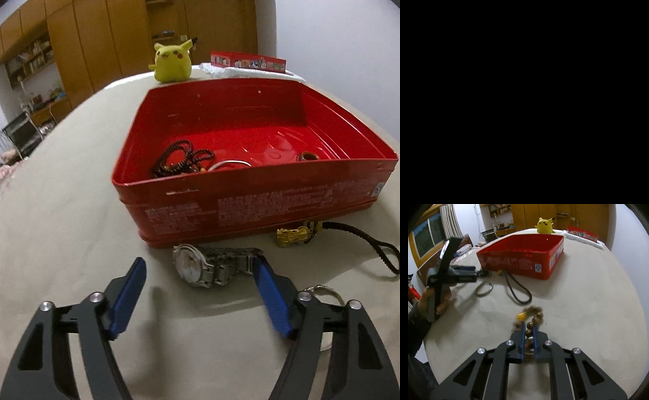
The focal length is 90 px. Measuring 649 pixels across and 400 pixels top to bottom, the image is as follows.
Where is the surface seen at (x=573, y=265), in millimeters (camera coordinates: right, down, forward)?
(137, -113, 243)

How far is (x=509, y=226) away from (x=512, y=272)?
10.365 feet

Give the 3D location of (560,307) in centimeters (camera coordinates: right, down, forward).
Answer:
(5.6, 0.8, 15.7)

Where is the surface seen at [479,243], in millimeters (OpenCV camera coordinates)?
(-1503, -1792, 2088)

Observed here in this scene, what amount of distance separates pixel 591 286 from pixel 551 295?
4.28 inches

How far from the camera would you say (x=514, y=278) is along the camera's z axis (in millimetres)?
204

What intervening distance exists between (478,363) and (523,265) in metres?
0.202

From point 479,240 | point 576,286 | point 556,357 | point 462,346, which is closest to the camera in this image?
point 556,357

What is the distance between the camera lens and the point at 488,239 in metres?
2.012

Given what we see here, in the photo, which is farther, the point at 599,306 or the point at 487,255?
the point at 487,255

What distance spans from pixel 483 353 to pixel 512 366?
0.062 m

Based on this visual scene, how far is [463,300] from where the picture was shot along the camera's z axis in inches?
7.63

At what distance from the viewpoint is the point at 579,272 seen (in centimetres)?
22.2

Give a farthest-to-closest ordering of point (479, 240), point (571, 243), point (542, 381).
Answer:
point (479, 240) > point (571, 243) > point (542, 381)

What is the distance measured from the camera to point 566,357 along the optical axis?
0.066 m

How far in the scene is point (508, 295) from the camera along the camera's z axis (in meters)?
0.187

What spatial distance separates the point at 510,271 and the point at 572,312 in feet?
0.598

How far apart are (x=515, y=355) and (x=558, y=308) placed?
11.3 cm

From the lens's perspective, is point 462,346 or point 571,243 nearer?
point 462,346

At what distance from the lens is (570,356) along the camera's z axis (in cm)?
6.6

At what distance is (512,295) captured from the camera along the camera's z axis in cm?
18.5

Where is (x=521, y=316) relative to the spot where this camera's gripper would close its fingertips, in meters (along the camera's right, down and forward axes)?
(-0.012, -0.015, 0.015)

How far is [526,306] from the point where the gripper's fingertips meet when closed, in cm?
4.7

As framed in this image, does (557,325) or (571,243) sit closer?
(557,325)

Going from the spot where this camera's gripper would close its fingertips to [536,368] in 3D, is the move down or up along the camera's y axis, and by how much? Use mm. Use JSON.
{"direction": "down", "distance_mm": 50}

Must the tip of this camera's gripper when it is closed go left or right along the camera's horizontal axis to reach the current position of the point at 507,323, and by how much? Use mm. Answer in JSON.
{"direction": "left", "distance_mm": 36}

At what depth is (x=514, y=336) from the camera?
0.096 meters
